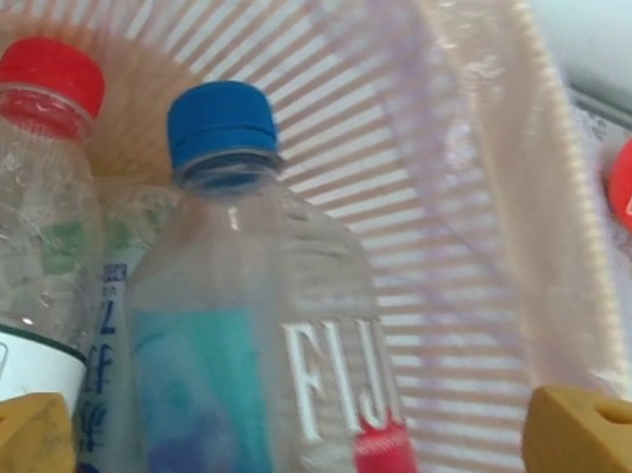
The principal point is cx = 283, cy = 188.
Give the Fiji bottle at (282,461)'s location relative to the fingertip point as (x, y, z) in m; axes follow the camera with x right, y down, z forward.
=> (-0.002, 0.022, 0.036)
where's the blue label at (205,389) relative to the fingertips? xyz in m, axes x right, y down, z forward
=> (-0.020, 0.011, 0.048)
